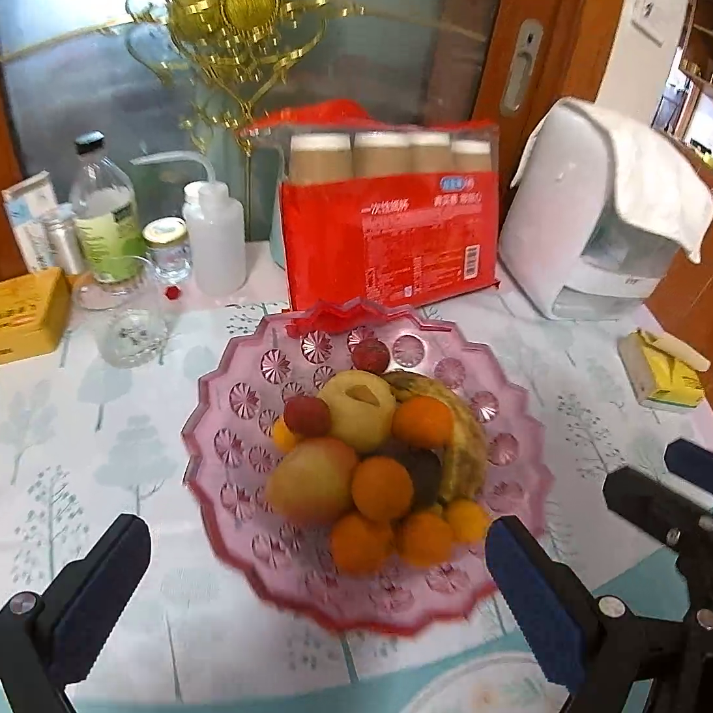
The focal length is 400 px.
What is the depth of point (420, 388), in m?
0.33
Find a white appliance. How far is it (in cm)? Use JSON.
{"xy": [596, 225], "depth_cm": 33.4}
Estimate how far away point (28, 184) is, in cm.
35.1
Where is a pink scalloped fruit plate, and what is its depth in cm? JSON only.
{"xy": [238, 407], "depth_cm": 31.1}
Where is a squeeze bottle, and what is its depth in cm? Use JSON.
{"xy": [215, 238], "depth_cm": 38.8}
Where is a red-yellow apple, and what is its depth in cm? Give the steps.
Position in the image: (309, 479)
Opposite edges: (292, 522), (332, 448)
Size in pixels = √((332 - 292)² + (522 - 448)²) = 84 px
True size ≈ 5.7 cm
Depth = focal length × true size / size in pixels = 400 × 5.7 / 84 = 27.1 cm
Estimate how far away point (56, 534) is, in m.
0.28
